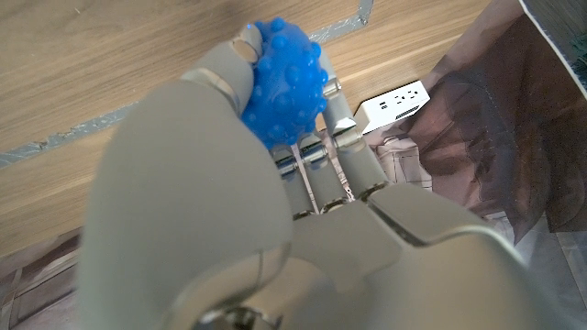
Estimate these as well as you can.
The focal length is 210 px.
Query: Calculate the distance from pixel 46,60 to pixel 129,25. In inches, please.
Result: roughly 2.7 in
Query: Range to pixel 215,31 in inches?
Result: Approximately 7.3 in.
Query: Check if pixel 60,231 is closer to camera than pixel 295,13. True or false?
Result: false
Query: What's the distance from my viewpoint to pixel 471,51 in inches?
Result: Pixel 471,51 sits about 19.8 in away.
